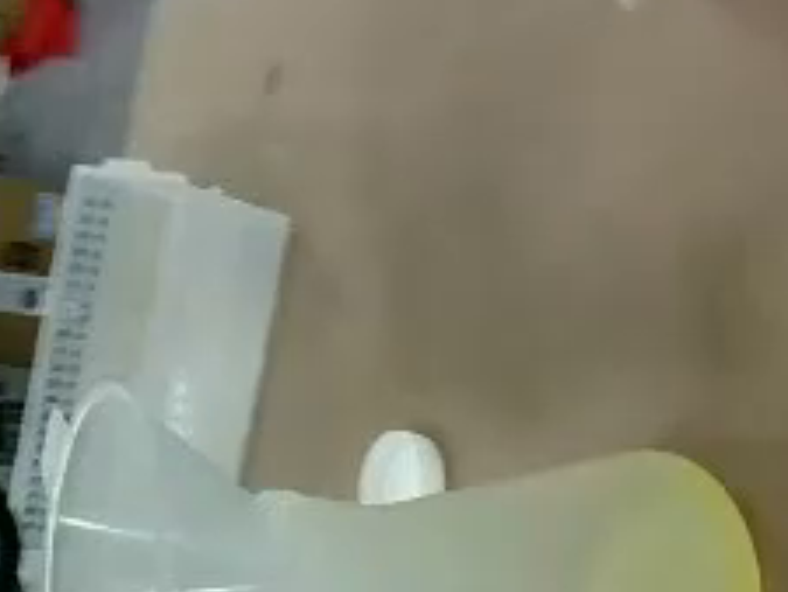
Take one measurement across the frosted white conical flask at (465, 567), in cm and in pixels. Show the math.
True size ≈ 22.8 cm
Edges: (47, 567), (754, 567)
Size in pixels = 754 - 47 = 707 px
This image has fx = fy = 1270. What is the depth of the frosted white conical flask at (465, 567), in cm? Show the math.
Distance = focal length * true size / size in pixels = 1270 * 22.8 / 707 = 41.0 cm
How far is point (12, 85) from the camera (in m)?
4.650
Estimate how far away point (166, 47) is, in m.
0.941
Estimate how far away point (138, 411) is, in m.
0.348
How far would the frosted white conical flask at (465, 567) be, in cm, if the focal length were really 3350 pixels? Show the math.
Distance = focal length * true size / size in pixels = 3350 * 22.8 / 707 = 108.0 cm
